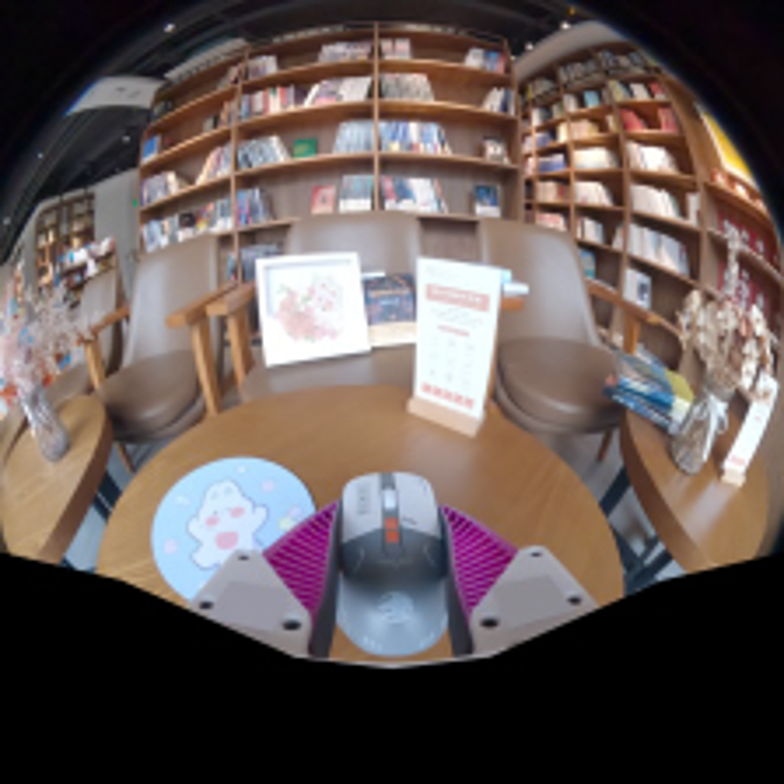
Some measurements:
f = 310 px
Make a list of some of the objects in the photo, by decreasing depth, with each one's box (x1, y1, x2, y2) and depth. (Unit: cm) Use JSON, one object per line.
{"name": "dark blue book", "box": [392, 178, 416, 210], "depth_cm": 148.1}
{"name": "brown leather chair", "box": [206, 214, 420, 402], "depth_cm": 89.3}
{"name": "dark blue book", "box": [364, 273, 416, 346], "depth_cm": 86.8}
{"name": "white picture frame", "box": [256, 252, 371, 368], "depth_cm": 77.6}
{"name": "brown leather chair", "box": [480, 220, 623, 434], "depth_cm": 77.4}
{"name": "brown leather chair", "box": [88, 234, 220, 444], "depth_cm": 66.0}
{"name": "white sign with wooden base", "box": [410, 259, 500, 438], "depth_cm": 34.3}
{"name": "round blue mouse pad", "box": [150, 458, 315, 598], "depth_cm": 28.6}

